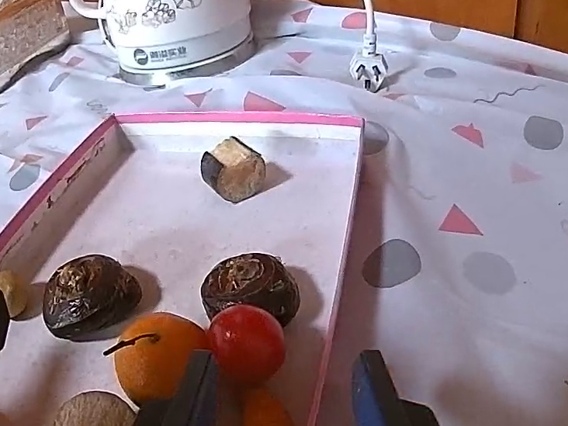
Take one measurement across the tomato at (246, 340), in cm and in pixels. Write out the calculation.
Real size ≈ 3.0 cm
Edges: (232, 306), (264, 380)
Size in pixels = √((264 - 232)² + (380 - 306)²) = 81 px
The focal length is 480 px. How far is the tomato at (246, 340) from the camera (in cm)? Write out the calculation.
Depth = focal length × real size / size in pixels = 480 × 3.0 / 81 = 17.8 cm
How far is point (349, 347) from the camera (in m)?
0.200
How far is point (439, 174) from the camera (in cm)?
29.4
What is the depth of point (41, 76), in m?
0.514
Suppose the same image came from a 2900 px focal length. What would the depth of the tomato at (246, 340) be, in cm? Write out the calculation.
Depth = focal length × real size / size in pixels = 2900 × 3.0 / 81 = 107.4 cm
